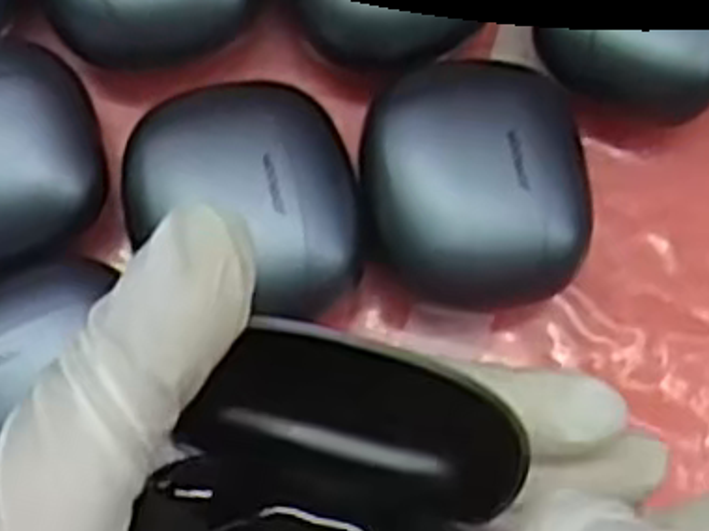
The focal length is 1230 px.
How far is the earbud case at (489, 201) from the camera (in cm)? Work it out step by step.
Edges: (475, 60), (475, 310)
Physical size ≈ 5.7 cm
Size in the image = 310 - 60 = 250 px
Distance from the camera = focal length · physical size / size in the image = 1230 · 5.7 / 250 = 28.0 cm
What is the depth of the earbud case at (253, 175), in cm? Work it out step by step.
Edges: (121, 199), (357, 199)
Physical size ≈ 5.3 cm
Size in the image = 357 - 121 = 236 px
Distance from the camera = focal length · physical size / size in the image = 1230 · 5.3 / 236 = 27.6 cm
